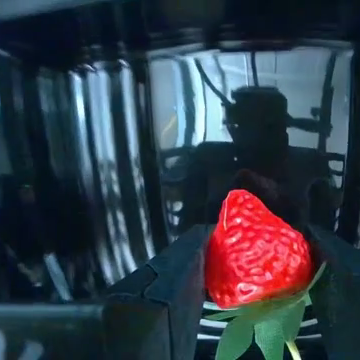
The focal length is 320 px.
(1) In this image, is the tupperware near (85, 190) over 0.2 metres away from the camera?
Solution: no
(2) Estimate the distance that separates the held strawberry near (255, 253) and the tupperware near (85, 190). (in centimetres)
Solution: 6.4
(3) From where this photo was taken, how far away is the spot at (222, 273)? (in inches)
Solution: 3.5
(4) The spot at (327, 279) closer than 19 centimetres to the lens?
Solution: yes
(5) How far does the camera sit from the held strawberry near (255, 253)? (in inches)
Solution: 3.4
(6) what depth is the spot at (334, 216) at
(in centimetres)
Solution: 10.9
